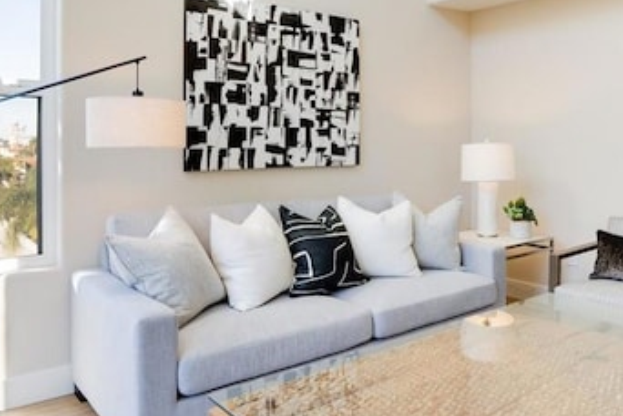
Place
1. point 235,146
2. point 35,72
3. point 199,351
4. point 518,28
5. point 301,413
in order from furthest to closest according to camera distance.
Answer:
point 518,28 > point 235,146 > point 35,72 > point 199,351 > point 301,413

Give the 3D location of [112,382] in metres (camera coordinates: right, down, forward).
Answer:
(-0.75, 0.65, 2.29)

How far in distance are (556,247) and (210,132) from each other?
2.69m

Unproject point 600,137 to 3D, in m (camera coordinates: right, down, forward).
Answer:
(2.02, -0.49, 3.80)

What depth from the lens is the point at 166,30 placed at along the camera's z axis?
3039 mm

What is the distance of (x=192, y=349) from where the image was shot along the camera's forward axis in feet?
7.17

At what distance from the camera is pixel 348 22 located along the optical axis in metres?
3.75

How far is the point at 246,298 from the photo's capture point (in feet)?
8.68

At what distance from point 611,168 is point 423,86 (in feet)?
4.80

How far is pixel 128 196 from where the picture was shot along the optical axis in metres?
3.01

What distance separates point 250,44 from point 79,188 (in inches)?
49.1

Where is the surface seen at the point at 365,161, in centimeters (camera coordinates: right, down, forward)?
(39, -34, 398)

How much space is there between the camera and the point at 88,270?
111 inches

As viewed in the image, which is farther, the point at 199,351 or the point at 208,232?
the point at 208,232

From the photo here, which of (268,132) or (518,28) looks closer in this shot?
(268,132)

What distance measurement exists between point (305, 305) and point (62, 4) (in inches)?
72.7

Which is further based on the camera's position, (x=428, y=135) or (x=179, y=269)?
(x=428, y=135)

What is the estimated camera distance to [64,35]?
9.02 feet

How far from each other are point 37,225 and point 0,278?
0.96 feet

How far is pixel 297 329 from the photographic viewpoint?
7.94 ft

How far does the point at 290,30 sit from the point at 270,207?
3.71ft

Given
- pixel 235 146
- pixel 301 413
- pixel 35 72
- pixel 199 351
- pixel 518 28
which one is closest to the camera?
pixel 301 413

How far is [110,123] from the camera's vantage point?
232 cm
